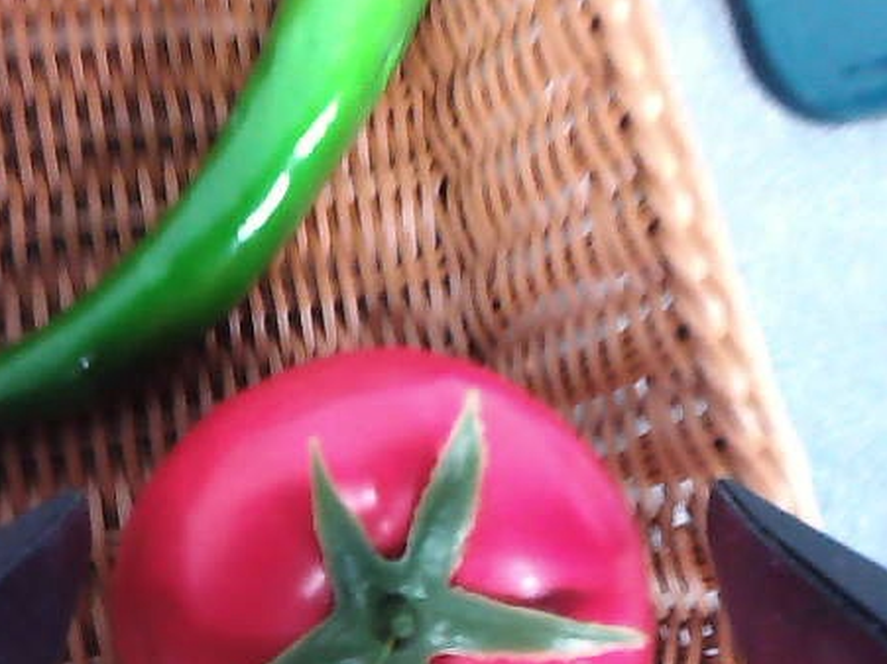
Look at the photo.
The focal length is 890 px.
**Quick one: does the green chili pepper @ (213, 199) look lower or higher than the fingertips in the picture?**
Higher.

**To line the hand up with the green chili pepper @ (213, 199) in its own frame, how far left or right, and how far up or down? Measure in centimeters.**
3.8 cm left and 2.7 cm up.

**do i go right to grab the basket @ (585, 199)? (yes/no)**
Yes.

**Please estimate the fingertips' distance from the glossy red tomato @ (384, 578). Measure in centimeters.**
1.0 cm.

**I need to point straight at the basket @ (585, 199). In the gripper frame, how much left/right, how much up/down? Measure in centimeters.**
3.6 cm right and 2.6 cm up.

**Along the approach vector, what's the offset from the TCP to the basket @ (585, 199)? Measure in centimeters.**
7.0 cm.

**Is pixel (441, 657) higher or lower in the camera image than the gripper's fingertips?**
Lower.

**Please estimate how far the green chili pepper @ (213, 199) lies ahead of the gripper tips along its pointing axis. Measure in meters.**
0.066 m.

